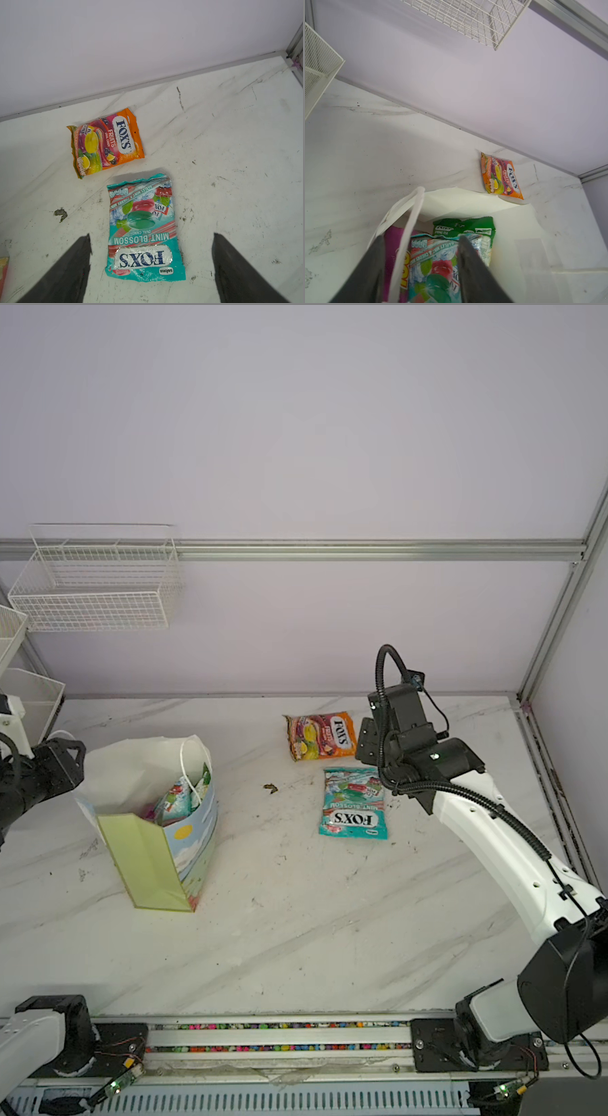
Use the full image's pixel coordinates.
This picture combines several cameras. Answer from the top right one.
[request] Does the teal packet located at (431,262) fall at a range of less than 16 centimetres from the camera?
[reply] No.
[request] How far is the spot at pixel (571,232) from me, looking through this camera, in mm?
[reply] About 694 millimetres.
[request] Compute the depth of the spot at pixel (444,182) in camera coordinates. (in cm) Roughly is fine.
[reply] About 51 centimetres.
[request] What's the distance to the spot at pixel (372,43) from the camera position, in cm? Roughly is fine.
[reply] About 43 centimetres.
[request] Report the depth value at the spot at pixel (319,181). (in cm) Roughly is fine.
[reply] About 33 centimetres.
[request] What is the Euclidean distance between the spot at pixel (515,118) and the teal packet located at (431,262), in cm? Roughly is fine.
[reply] About 53 centimetres.
